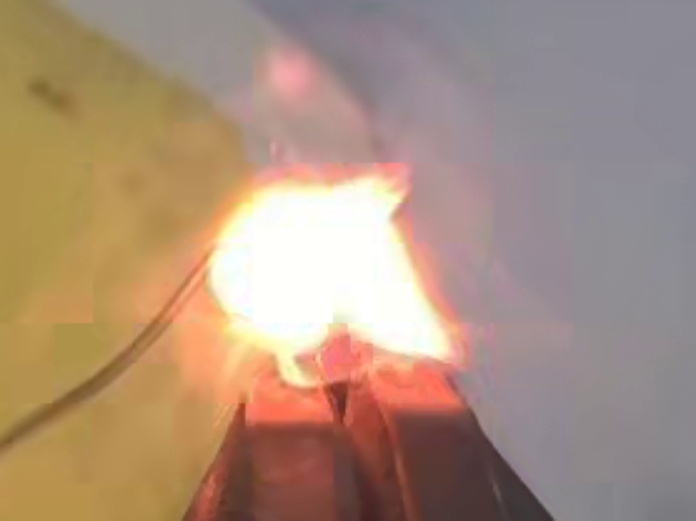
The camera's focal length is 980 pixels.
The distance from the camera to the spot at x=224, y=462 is 0.078 m.
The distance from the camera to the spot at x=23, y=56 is 0.439 m.
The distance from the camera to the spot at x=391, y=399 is 0.083 m.
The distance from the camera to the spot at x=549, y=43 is 0.824 m.
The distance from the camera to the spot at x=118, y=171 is 0.456 m.
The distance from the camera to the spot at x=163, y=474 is 0.373 m.
